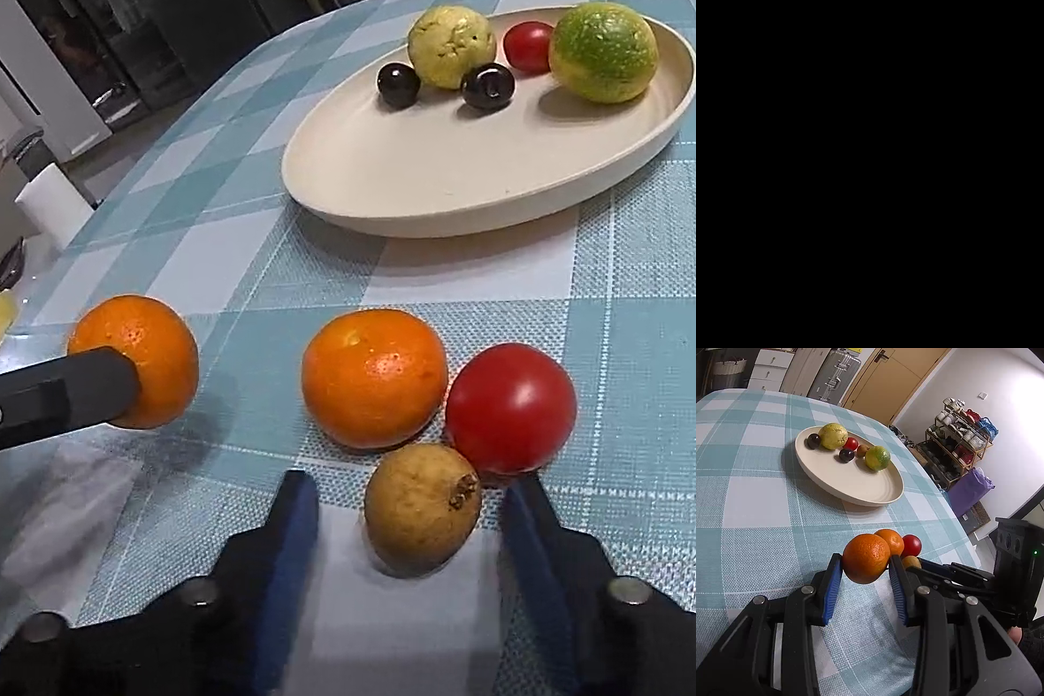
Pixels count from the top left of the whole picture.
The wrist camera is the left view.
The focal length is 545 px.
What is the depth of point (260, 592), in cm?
8.3
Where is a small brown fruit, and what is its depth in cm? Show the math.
Position in the image: (421, 521)
Edges: (362, 510), (481, 510)
Span in the image = 481 − 362 = 119 px
Real span ≈ 2.7 cm
Distance = focal length × real span ÷ span in the image = 545 × 2.7 ÷ 119 = 12.4 cm
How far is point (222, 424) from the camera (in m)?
0.19
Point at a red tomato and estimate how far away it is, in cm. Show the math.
Position in the image: (510, 408)
Edges: (462, 456), (560, 363)
Span in the image = √((560 − 462)² + (456 − 363)²) = 135 px
Real span ≈ 3.1 cm
Distance = focal length × real span ÷ span in the image = 545 × 3.1 ÷ 135 = 12.5 cm
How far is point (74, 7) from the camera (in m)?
1.87
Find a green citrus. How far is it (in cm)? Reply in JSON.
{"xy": [602, 52], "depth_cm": 18.5}
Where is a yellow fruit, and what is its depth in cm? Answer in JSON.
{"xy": [452, 46], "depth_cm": 24.2}
